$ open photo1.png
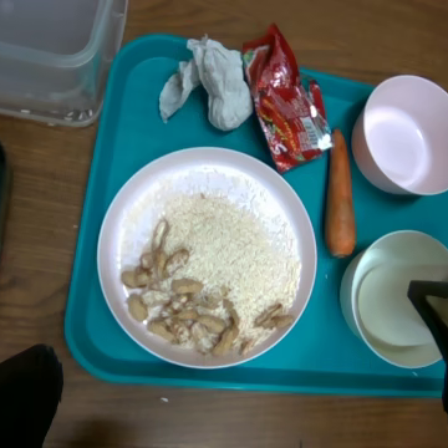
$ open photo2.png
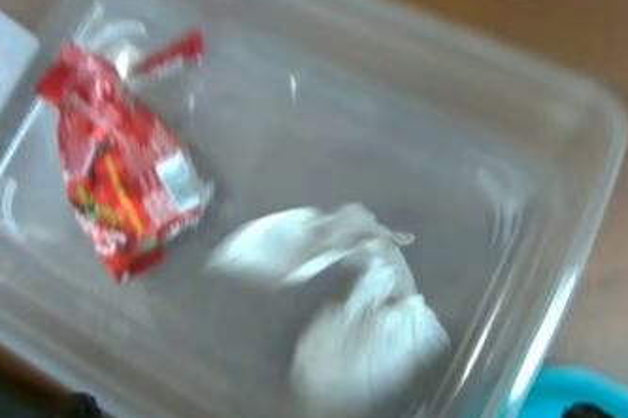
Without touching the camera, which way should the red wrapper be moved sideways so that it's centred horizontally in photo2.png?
Right.

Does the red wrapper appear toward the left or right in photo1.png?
Right.

